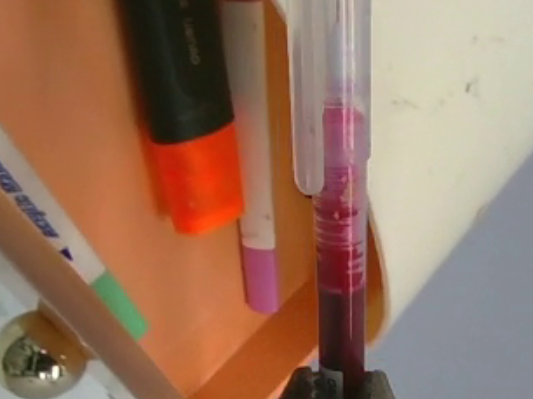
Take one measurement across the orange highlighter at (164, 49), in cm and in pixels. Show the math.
Actual size ≈ 2.5 cm
Edges: (131, 55), (220, 39)
Apparent size = √((220 − 131)² + (55 − 39)²) = 90 px
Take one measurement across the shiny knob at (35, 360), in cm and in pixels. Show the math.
Actual size ≈ 2.2 cm
Edges: (0, 333), (70, 387)
Apparent size = √((70 − 0)² + (387 − 333)²) = 88 px
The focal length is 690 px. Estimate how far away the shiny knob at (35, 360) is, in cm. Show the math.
Depth = focal length × actual size ÷ apparent size = 690 × 2.2 ÷ 88 = 17.3 cm
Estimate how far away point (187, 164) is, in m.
0.204
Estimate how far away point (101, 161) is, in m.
0.193
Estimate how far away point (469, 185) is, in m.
0.213
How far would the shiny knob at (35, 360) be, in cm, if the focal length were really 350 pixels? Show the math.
Depth = focal length × actual size ÷ apparent size = 350 × 2.2 ÷ 88 = 8.8 cm
